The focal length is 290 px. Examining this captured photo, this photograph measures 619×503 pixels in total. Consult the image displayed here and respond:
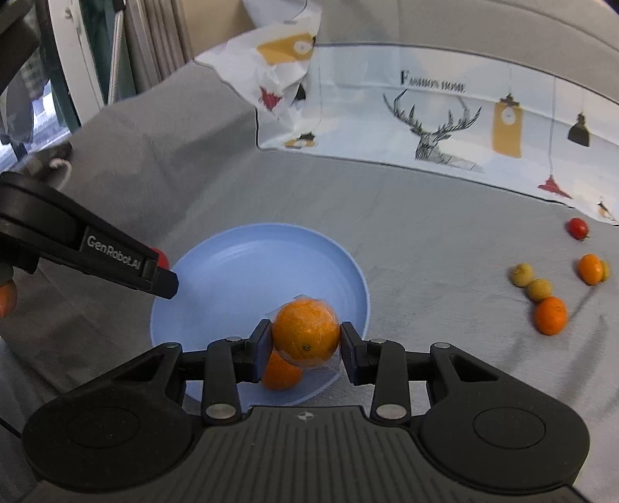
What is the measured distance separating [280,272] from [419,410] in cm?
18.1

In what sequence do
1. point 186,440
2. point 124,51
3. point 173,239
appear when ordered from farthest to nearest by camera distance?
point 124,51, point 173,239, point 186,440

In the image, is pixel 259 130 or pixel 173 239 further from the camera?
pixel 259 130

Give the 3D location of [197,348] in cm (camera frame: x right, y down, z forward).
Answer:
(-9.8, 7.8, 23.5)

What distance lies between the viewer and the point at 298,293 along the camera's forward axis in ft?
0.88

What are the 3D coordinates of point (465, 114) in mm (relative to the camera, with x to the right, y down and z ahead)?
(293, -272, 434)

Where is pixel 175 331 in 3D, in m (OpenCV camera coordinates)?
(-0.122, 0.066, 0.241)

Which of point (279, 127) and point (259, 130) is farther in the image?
point (279, 127)

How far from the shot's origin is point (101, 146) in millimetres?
249

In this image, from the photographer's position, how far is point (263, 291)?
27.3 centimetres

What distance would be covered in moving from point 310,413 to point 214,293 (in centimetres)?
23.5

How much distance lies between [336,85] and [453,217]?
0.36 metres

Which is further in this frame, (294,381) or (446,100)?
(446,100)

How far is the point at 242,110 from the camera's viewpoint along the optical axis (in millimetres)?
405

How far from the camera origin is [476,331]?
228 mm

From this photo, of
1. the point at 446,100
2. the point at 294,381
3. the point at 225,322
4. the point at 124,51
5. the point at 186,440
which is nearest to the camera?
the point at 186,440

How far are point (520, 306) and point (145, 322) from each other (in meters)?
0.39

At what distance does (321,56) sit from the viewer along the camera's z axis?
1.560 feet

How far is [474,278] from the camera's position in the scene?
269 mm

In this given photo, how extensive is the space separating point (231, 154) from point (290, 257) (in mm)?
228

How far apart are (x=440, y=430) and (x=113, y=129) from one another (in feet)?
1.29

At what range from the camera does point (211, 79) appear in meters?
0.38

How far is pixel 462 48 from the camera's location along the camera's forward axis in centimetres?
36.5
